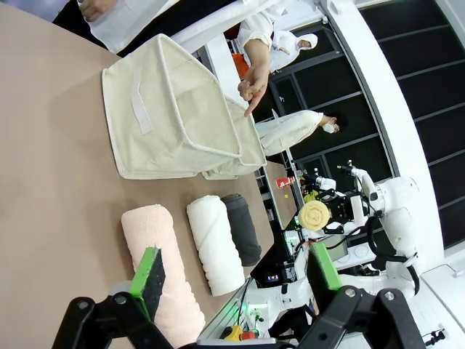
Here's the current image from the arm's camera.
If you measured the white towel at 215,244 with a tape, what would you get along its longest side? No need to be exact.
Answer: Around 21 centimeters long.
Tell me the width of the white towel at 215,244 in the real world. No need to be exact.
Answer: Around 8 centimeters, I'd say.
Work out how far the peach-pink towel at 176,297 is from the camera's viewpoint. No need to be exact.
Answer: 34 centimeters or so.
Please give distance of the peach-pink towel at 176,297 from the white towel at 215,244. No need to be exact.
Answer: They're about 20 centimeters apart.
